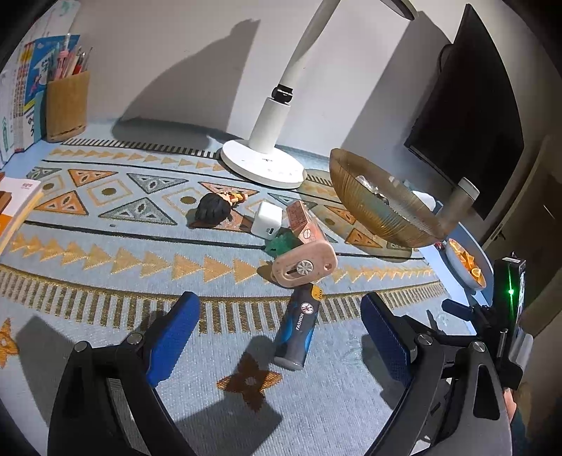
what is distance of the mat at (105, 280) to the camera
4.8 in
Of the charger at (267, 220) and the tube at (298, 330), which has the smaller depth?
the tube
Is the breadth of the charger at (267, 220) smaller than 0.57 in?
no
